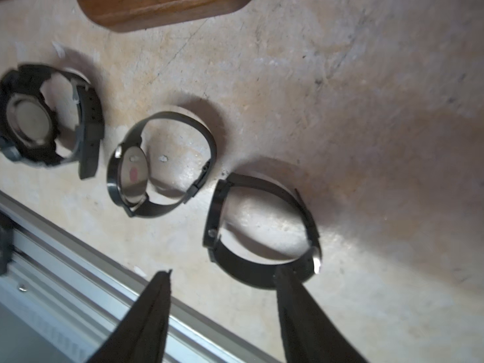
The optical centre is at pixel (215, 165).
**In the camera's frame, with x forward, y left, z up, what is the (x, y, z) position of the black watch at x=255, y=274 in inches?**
(5.6, -0.9, -2.6)

